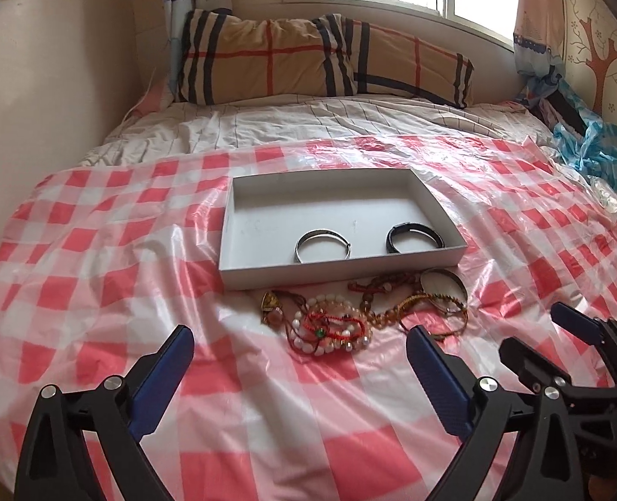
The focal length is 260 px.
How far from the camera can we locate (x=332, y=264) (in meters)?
0.265

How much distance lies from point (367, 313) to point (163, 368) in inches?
8.12

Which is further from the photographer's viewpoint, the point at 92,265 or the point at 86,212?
the point at 86,212

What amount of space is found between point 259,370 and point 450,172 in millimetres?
507

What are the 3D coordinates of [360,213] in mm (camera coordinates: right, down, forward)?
(73, -52, 368)

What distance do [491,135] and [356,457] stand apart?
3.033 feet

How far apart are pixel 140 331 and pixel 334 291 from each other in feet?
0.667

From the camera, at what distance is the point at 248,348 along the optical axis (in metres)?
0.208

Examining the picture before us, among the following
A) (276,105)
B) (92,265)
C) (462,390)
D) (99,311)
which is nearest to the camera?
(462,390)

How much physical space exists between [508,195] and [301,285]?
432 millimetres

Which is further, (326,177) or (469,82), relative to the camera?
(469,82)

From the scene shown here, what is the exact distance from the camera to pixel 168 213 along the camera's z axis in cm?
34.9

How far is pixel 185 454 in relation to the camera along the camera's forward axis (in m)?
0.132

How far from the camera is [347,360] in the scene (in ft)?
0.716

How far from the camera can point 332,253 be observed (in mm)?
314

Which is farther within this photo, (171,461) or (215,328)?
(215,328)

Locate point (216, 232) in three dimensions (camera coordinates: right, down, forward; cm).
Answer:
(-12.1, -2.5, 33.4)

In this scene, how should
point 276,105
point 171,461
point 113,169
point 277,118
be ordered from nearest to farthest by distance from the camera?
point 171,461 → point 113,169 → point 277,118 → point 276,105

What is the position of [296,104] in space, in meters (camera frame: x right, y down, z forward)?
(-0.035, -0.477, 0.770)

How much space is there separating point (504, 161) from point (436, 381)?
714 millimetres

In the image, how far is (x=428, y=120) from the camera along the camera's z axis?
0.700 metres

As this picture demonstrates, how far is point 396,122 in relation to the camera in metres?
0.688

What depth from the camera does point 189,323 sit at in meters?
0.233
